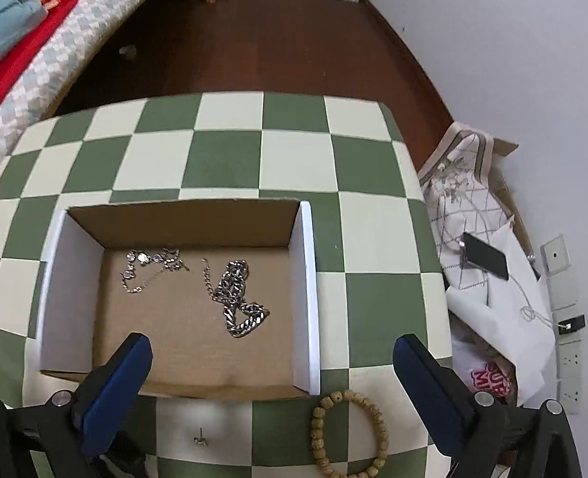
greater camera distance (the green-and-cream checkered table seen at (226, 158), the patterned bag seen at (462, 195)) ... the patterned bag
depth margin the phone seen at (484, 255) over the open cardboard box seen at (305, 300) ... 380 millimetres
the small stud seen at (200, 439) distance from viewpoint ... 171 millimetres
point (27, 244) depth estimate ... 212 millimetres
